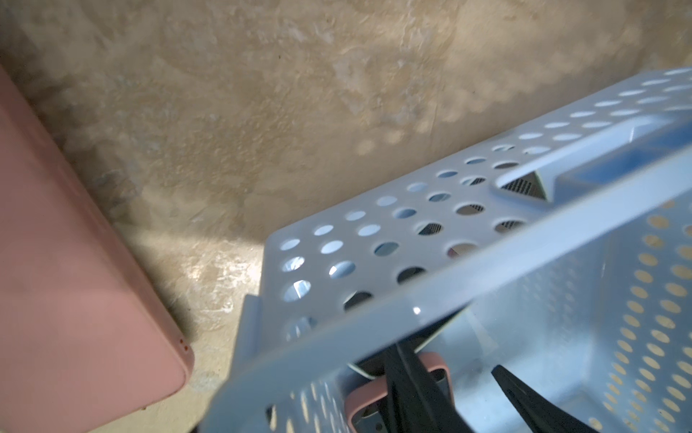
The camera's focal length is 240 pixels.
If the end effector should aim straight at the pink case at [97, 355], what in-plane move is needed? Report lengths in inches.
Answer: 3.9 in left and 0.3 in down, then it's aligned.
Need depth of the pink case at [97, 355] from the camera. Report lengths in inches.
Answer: The camera is 4.0 in from the pink case at [97, 355].
